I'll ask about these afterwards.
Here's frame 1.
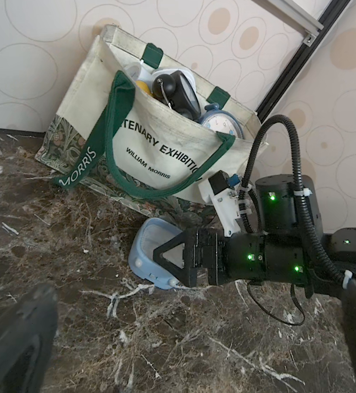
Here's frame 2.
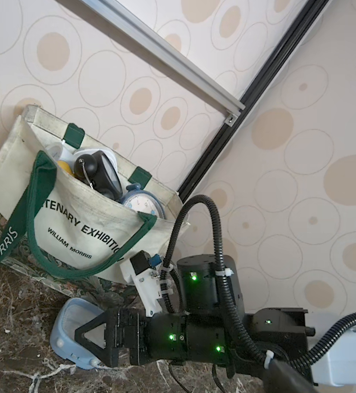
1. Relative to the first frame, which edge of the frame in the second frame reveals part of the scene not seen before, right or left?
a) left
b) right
b
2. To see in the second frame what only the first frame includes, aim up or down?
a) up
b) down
b
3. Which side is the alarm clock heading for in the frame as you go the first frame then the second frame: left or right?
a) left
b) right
a
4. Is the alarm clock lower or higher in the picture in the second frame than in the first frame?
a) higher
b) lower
b
